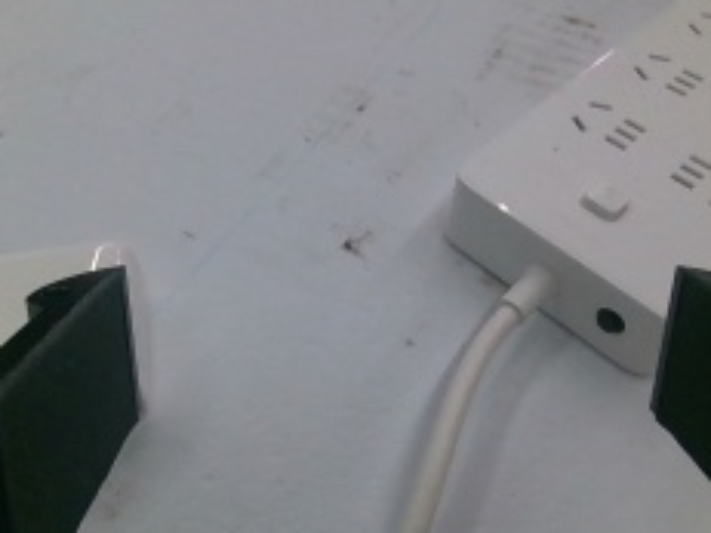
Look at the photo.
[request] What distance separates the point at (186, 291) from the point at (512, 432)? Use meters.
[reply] roughly 0.115 m
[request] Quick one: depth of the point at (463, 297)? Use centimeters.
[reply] Somewhere near 22.7 cm.
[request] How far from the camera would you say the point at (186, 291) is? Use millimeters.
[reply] Roughly 225 mm.
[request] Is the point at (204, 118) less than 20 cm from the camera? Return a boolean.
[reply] False
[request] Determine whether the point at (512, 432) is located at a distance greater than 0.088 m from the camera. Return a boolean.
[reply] True
